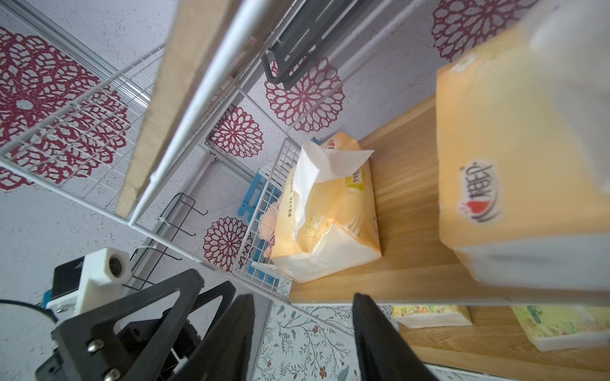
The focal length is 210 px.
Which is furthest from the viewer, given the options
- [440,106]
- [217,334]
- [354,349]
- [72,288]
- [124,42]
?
[124,42]

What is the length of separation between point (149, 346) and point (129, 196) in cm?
9.5

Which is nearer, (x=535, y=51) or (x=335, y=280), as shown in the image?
(x=535, y=51)

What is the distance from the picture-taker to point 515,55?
0.10m

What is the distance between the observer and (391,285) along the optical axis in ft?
0.53

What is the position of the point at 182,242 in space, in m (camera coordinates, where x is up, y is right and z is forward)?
(-0.147, -0.338, 0.601)

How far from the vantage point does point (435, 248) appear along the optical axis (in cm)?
15.1

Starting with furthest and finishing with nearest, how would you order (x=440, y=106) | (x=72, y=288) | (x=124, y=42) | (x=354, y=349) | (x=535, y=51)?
(x=124, y=42) → (x=354, y=349) → (x=72, y=288) → (x=440, y=106) → (x=535, y=51)

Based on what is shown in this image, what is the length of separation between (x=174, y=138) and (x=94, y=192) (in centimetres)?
63.4

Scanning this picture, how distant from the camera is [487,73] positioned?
0.11 metres

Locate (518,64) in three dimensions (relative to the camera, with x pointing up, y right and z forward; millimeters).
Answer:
(54, 102, 100)

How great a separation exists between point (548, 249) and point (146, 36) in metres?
0.74

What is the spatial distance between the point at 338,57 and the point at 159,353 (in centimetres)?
52.5

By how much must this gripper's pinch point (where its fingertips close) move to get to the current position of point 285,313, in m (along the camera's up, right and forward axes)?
(-0.271, -0.046, 0.487)

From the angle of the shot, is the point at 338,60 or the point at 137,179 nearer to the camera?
the point at 137,179

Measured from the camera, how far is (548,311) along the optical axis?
0.21 meters

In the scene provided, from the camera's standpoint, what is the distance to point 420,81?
47.9cm

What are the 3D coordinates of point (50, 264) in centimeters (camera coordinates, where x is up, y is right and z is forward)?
(-15.0, -52.2, 44.1)

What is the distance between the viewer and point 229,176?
2.560 ft

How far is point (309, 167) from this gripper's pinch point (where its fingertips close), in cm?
8.5

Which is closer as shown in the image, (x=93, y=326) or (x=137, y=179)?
(x=137, y=179)

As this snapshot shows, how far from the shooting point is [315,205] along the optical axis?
0.16 m

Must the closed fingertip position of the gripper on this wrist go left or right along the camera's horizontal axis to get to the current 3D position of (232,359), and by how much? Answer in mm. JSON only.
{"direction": "left", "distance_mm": 24}

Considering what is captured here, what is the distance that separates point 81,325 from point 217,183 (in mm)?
628

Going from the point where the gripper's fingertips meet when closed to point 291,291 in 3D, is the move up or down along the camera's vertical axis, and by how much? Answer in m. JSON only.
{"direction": "down", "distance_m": 0.058}

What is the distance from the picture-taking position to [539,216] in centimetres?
7.7

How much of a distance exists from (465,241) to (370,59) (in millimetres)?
474
